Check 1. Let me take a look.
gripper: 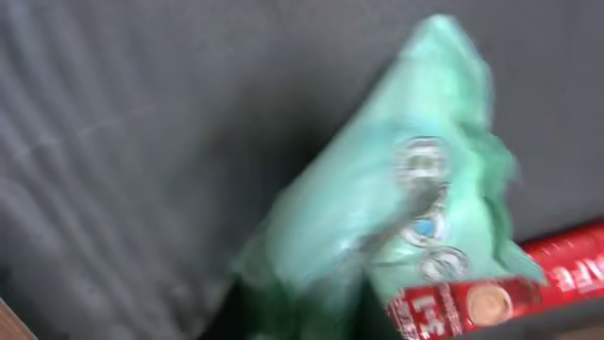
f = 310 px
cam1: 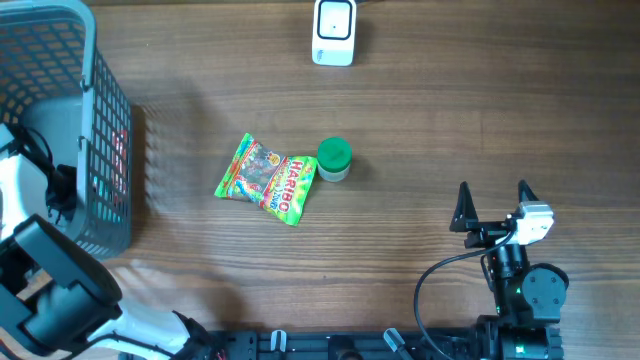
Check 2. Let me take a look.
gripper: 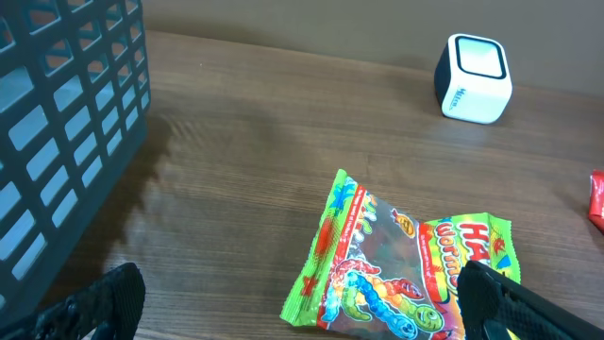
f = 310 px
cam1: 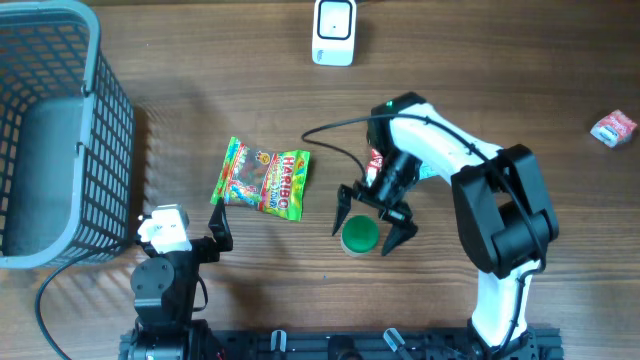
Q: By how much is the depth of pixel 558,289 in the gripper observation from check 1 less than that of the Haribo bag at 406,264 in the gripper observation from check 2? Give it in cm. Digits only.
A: 12.7
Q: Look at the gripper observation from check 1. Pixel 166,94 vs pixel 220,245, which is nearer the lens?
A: pixel 166,94
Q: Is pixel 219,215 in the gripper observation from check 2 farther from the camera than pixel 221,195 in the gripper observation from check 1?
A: Yes.
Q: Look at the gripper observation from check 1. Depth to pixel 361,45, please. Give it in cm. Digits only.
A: 9.7
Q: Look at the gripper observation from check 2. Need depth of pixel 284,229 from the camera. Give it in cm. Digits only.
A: 28.3
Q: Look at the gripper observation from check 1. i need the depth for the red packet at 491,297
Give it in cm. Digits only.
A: 10.7
